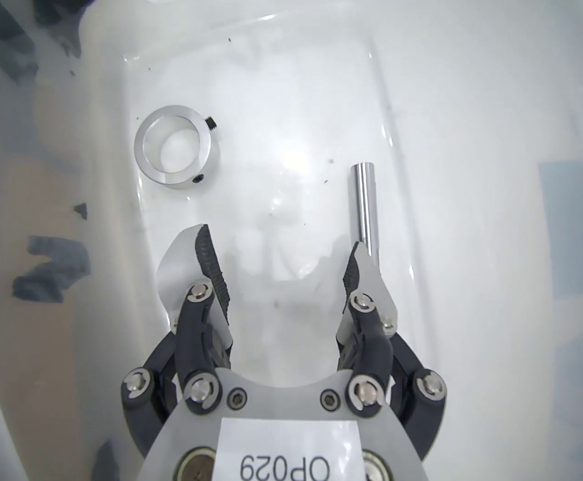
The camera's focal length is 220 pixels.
(1) How far is the spot at (418, 252) from where the picture was taken, in cm?
Solution: 14.4 centimetres
(2) How far is the spot at (445, 40) from where the picture was taken, in cm?
Solution: 14.7 centimetres
(3) How far is the spot at (53, 59) from where the picture was taken, in cm?
Solution: 10.1 centimetres
(4) How far is the spot at (255, 259) from where the picture was taken, in cm?
Solution: 14.2 centimetres
(5) How far is the spot at (40, 290) from where the picture was taken, in cm?
Solution: 8.3 centimetres
(6) How far is the spot at (293, 38) from where the picture was taken, in cm?
Solution: 14.6 centimetres
